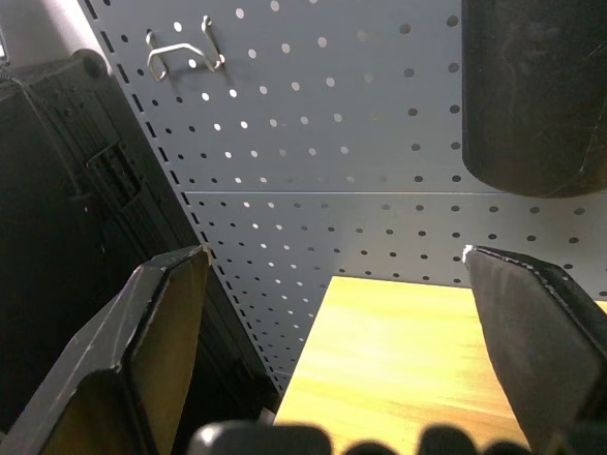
### So which is further, the spot at pixel column 458, row 185 or the spot at pixel column 292, row 165?
The spot at pixel column 292, row 165, by depth.

### Is the spot at pixel column 592, row 23 farther from the camera than the spot at pixel column 209, row 112, or is it the other way around?
the spot at pixel column 209, row 112

### At what distance from the camera does the spot at pixel column 512, row 67 appear in cm?
Its depth is about 16.5 centimeters.

### Measure the straight-line distance from the spot at pixel column 42, row 154 to the spot at pixel column 302, row 371. (in cm)
About 32.4 centimeters, straight-line.

### Camera distance of the spot at pixel column 302, row 371 in cm?
Looks like 33.8 centimeters.

### distance from the spot at pixel column 209, row 112 to the spot at pixel column 458, row 185 in cm?
About 21.0 centimeters.

### For this image, determine the depth of the spot at pixel column 42, row 154. (in cm)
It's roughly 39.6 centimeters from the lens.

### how far the spot at pixel column 512, row 67 from the spot at pixel column 292, row 165
(in cm)
About 20.9 centimeters, straight-line.

